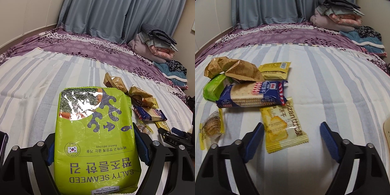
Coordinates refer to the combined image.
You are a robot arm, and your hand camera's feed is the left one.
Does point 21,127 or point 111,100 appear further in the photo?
point 21,127

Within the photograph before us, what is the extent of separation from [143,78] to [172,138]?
62.2cm

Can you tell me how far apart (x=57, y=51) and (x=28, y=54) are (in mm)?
220

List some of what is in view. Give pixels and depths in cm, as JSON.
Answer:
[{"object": "large green seaweed pack", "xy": [95, 137], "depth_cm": 8.4}]

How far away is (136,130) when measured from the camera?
9.4 cm

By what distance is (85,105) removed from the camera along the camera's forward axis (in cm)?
10.0

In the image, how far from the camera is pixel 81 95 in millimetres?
106

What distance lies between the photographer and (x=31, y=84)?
243mm

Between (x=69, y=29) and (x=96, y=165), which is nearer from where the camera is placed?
(x=96, y=165)

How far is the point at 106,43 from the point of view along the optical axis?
1.080 metres

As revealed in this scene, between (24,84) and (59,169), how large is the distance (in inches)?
10.95

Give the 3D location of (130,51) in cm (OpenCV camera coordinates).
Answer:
(44.3, -62.5, 116.2)

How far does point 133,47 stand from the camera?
122.1 centimetres

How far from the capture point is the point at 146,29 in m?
0.992

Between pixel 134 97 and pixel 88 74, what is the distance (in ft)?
0.618

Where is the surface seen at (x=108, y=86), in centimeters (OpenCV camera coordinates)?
(3.1, -3.2, 28.2)

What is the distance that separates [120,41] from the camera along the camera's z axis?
49.88 inches

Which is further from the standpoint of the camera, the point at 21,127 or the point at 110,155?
the point at 21,127
